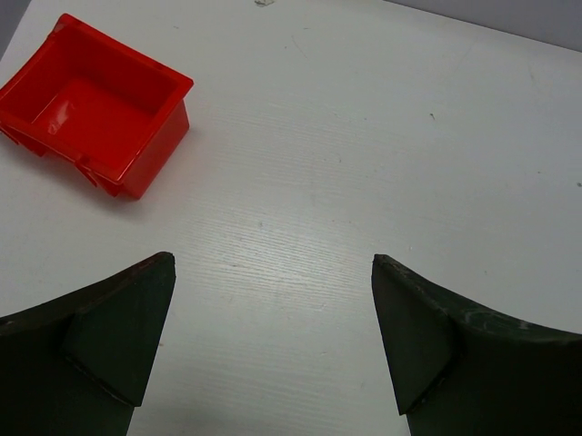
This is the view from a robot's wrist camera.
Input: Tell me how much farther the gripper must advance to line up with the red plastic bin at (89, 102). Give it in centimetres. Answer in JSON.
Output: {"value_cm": 26.8}
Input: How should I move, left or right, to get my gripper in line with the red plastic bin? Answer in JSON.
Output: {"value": "left"}
